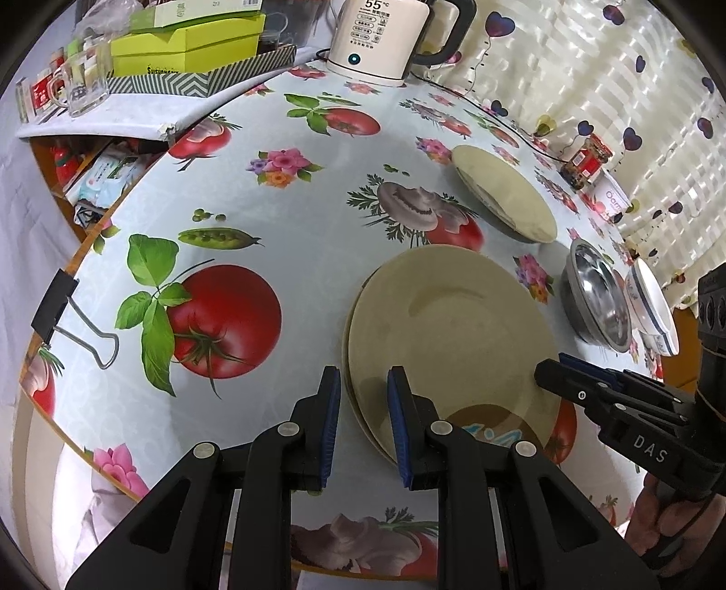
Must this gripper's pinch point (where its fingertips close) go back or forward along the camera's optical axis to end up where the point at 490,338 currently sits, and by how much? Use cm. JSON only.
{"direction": "forward", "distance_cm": 2.6}

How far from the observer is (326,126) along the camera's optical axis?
0.798 feet

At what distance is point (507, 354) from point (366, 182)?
6.64 inches

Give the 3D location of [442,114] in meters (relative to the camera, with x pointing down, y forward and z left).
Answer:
(-0.304, 0.356, -0.130)

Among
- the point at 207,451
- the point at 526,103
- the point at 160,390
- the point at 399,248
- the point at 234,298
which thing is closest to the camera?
the point at 207,451

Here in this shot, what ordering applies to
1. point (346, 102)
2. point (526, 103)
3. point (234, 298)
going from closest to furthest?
point (234, 298), point (346, 102), point (526, 103)

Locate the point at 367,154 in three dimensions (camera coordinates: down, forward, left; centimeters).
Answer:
(-14.2, 23.6, -0.6)

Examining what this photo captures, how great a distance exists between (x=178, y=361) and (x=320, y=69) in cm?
47.5

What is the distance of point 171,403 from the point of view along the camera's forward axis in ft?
0.364

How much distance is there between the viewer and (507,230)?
247mm

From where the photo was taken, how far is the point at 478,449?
63mm

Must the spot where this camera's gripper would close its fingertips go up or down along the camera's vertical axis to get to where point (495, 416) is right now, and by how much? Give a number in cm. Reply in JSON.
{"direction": "down", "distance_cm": 2.7}

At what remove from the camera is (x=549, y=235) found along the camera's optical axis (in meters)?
0.246

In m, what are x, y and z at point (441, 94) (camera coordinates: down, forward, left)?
(-0.431, 0.434, -0.165)

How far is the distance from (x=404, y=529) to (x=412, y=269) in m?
0.146

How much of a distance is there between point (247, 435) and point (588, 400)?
0.183 m

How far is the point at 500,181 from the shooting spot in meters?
0.279

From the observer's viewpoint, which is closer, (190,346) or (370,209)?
(190,346)

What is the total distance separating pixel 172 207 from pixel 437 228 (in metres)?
0.205

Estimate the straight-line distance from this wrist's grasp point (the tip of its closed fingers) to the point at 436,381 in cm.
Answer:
4.0

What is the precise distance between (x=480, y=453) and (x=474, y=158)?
1.027 feet

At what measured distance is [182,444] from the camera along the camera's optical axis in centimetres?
10.4

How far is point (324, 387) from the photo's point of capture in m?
0.099

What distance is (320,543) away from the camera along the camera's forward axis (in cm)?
9.8

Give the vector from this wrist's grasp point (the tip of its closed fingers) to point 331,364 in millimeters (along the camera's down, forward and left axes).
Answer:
(-4, 14, 15)

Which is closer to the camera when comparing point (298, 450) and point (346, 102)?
point (298, 450)
